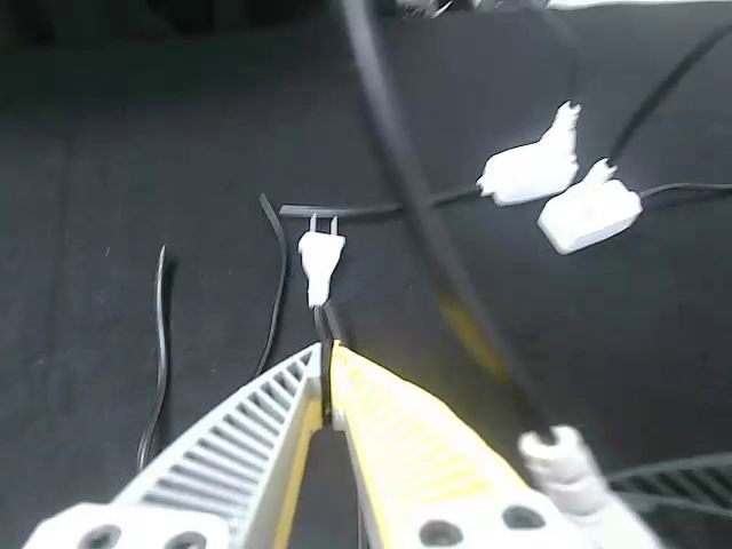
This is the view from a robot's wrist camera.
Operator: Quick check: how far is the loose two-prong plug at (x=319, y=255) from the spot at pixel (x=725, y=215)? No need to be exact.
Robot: 27 cm
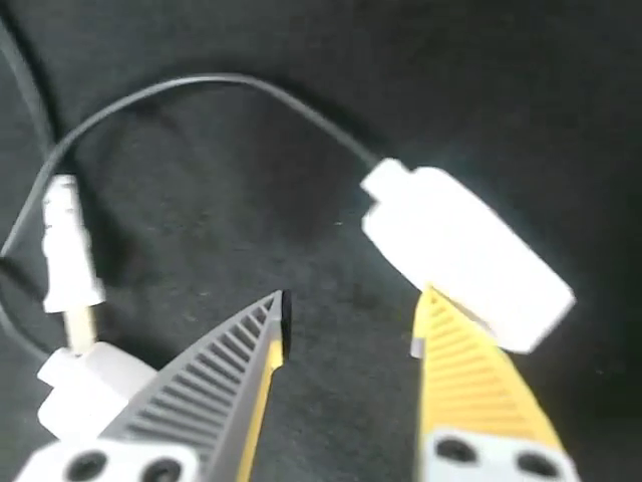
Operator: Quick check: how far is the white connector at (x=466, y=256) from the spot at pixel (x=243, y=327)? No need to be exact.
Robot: 6 cm
